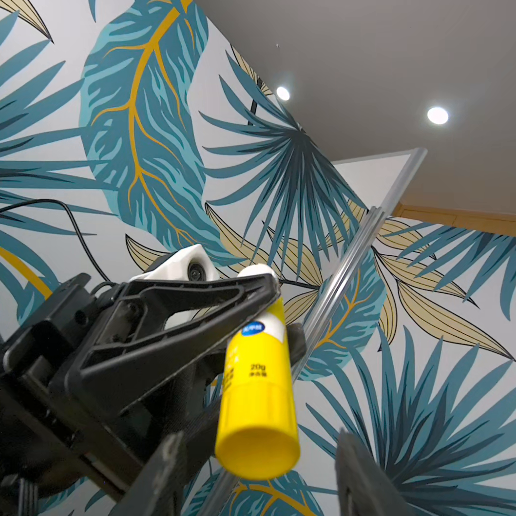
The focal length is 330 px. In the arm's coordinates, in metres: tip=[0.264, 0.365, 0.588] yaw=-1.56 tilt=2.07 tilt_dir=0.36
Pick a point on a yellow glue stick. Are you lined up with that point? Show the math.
Yellow glue stick: pixel (258, 431)
Spot straight below the gripper: (261, 448)
Gap right in the image ≈ -0.003 m
Gap up in the image ≈ -0.003 m
Image right, in the arm's axes = (cos(yaw), sin(yaw)) = (cos(-1.56), sin(-1.56)) = (0.011, -1.000)
Image up, in the arm's axes = (-sin(yaw), cos(yaw)) = (1.000, 0.011)
Move = gap right * image right + gap up * image up = -0.003 * (0.011, -1.000) + (-0.003) * (1.000, 0.011) = (-0.003, 0.003) m
New position = tip + move = (0.264, 0.365) + (-0.003, 0.003) = (0.261, 0.368) m
Length of the move = sqrt((-0.003)^2 + 0.003^2) = 0.004 m
Lined up (within 0.02 m)? 0.004 < 0.02, so yes
